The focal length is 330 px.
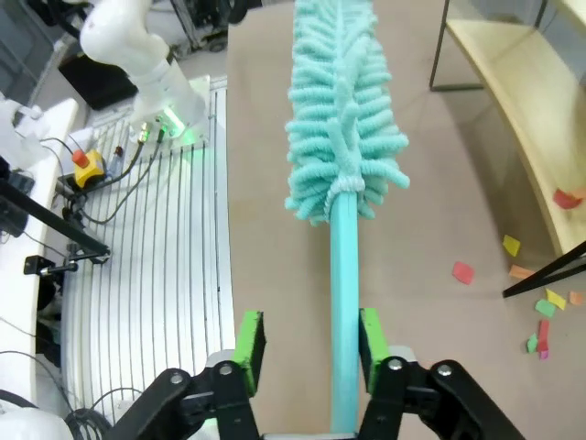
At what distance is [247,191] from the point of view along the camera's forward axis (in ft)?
1.75

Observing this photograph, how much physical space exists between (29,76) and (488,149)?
3363 mm

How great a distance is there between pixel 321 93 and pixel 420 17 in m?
0.73

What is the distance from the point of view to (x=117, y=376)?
0.58m

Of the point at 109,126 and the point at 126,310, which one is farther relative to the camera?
the point at 109,126

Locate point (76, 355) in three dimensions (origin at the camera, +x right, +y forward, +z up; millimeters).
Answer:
(-492, 609, -292)

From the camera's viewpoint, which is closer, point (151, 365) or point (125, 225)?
point (151, 365)

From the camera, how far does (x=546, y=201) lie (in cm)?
28.6

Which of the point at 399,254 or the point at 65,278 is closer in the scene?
the point at 399,254

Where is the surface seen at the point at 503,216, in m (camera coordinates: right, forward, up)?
(0.336, 0.447, 0.018)

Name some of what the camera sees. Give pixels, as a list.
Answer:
- flat teal handle (344,302)

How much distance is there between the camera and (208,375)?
0.325ft

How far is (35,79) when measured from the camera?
2.15 metres

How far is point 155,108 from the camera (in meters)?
0.69

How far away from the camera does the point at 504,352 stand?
375mm

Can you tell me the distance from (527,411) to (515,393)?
0.04m

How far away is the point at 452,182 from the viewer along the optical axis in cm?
48.2

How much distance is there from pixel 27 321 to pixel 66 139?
488 millimetres
